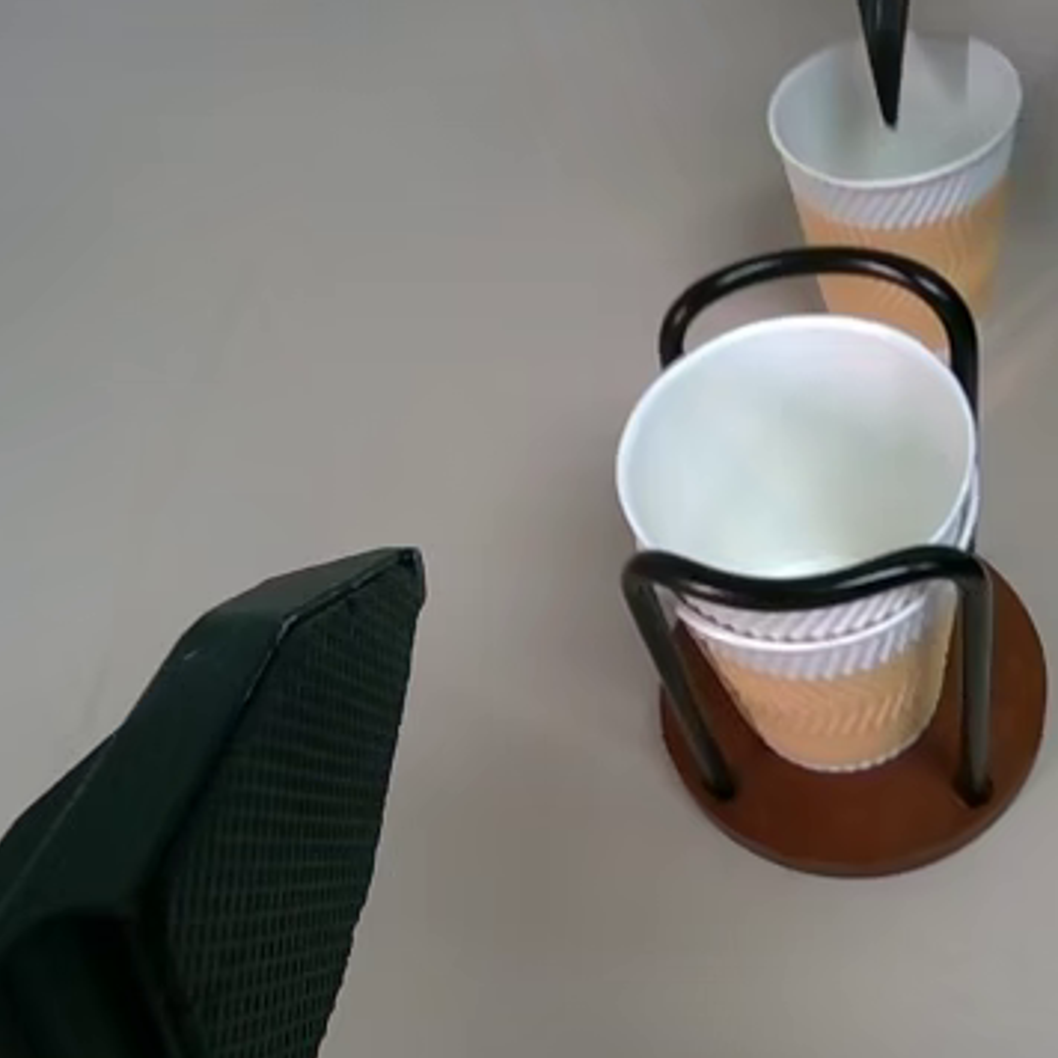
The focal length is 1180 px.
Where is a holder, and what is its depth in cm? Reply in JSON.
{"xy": [899, 815], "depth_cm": 29.9}
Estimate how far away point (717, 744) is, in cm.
30.4
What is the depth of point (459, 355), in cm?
43.2
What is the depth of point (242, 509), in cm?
41.2
